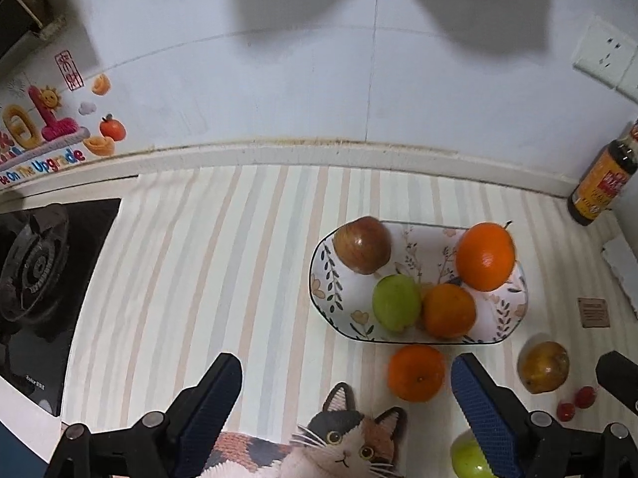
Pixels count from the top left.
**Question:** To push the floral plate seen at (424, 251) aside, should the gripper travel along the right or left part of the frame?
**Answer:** right

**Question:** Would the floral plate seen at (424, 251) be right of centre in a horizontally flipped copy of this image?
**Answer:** no

